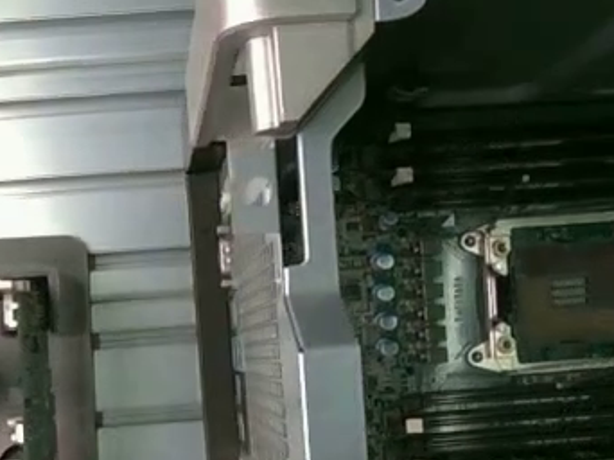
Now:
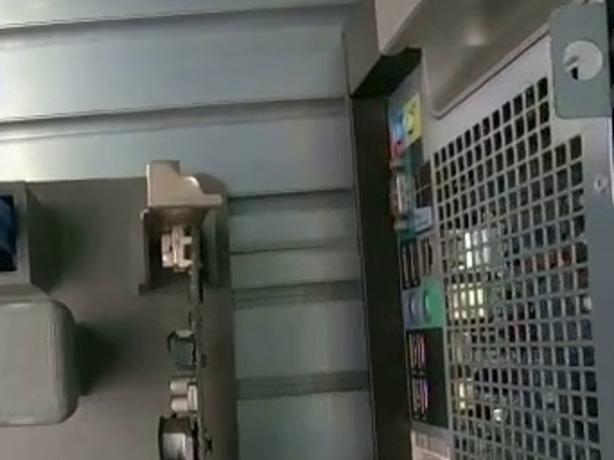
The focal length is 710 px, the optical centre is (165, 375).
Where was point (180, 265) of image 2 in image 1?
[9, 325]
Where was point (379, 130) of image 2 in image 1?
[211, 200]
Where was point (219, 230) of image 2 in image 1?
[72, 287]
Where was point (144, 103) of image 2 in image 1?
[16, 174]
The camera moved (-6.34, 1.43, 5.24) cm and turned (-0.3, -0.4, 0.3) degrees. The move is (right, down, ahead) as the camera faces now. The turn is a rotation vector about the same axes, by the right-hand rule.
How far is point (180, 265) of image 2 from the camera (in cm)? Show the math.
Match in image 1: (9, 325)
Lens distortion: small
Corrected for the turn = (9, 325) rotated by (0.3, 0.4, -0.3) degrees = (14, 322)
Disparity in x = 14 − 180 = -166 px
Pixels from centre = 14 − 165 = -151 px
Depth = (focal length × move right − pixels from centre × move ahead) ÷ disparity = (710 × (-6.34) − (-151) × 5.24) ÷ (-166) = (-4501.4 − (-791.24)) ÷ (-166) = -3710.16 ÷ (-166) = 22.4 cm
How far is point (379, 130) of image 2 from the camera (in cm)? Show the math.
Match in image 1: (211, 200)
Lens distortion: small
Corrected for the turn = (211, 200) rotated by (0.3, 0.4, -0.3) degrees = (215, 196)
Disparity in x = 215 − 379 = -164 px
Pixels from centre = 215 − 165 = 50 px
Depth = (focal length × move right − pixels from centre × move ahead) ÷ disparity = (710 × (-6.34) − 50 × 5.24) ÷ (-164) = (-4501.4 − 262) ÷ (-164) = -4763.4 ÷ (-164) = 29.0 cm
